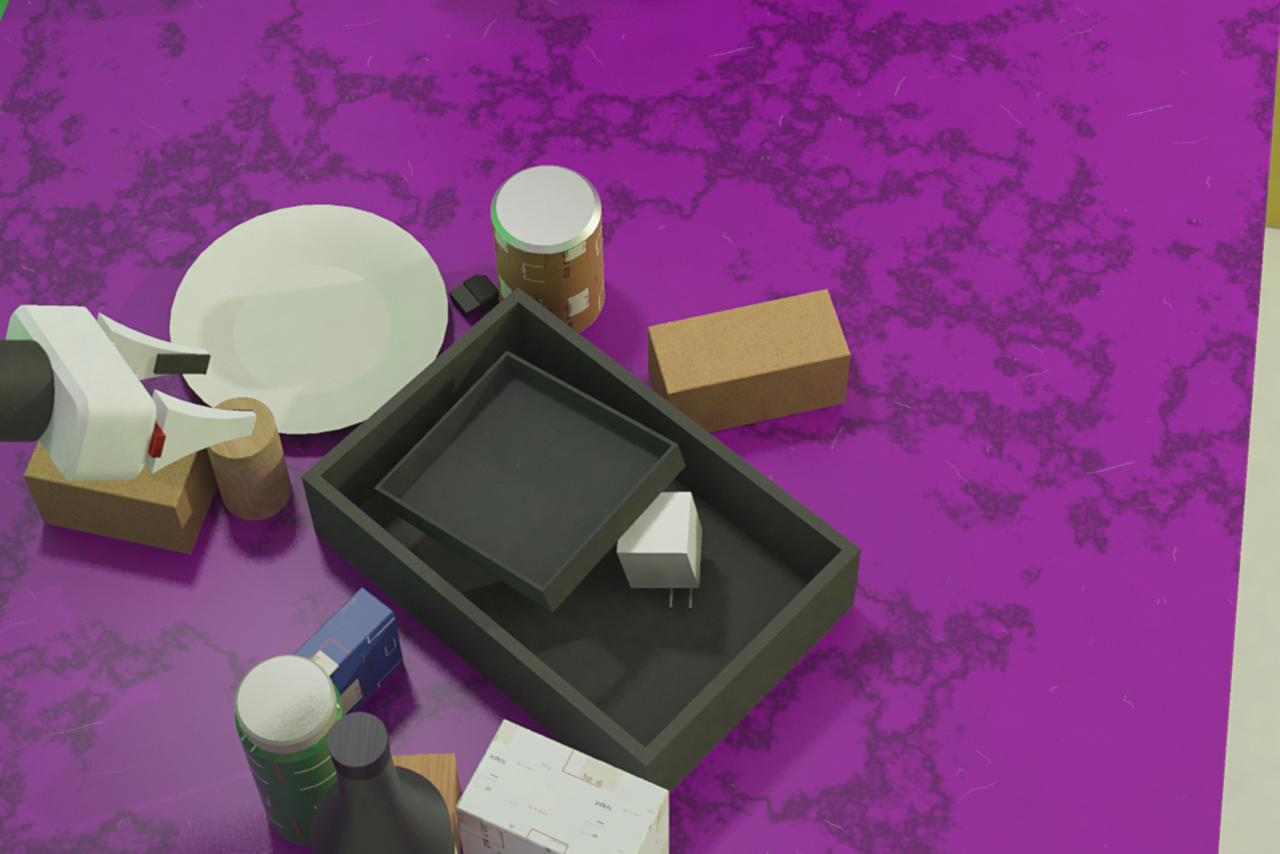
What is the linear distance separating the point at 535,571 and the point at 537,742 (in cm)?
17.3

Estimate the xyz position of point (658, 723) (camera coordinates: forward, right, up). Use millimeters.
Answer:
(1569, 12, -188)

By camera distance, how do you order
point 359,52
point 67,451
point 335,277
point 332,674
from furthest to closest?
point 359,52 > point 335,277 > point 332,674 > point 67,451

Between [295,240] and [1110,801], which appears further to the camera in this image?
[295,240]

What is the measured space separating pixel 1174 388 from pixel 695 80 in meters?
0.428

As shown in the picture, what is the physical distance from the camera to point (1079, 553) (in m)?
1.634

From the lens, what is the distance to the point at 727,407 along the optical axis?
5.461 ft

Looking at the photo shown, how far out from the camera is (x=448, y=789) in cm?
149.1

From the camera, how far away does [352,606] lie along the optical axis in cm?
153.8

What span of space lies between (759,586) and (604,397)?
16.5 centimetres

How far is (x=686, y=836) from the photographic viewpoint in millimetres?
1531

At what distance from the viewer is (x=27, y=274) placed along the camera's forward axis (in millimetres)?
1764

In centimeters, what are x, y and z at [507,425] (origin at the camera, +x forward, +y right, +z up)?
(162.5, -8.7, 0.1)

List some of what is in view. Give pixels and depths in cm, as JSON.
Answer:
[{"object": "cylinder", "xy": [252, 465], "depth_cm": 159.7}, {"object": "tray", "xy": [530, 479], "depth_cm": 159.2}]

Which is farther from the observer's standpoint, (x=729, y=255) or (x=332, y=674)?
(x=729, y=255)

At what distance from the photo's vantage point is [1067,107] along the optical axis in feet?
6.017

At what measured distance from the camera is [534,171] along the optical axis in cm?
166.9

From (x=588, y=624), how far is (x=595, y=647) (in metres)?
0.017
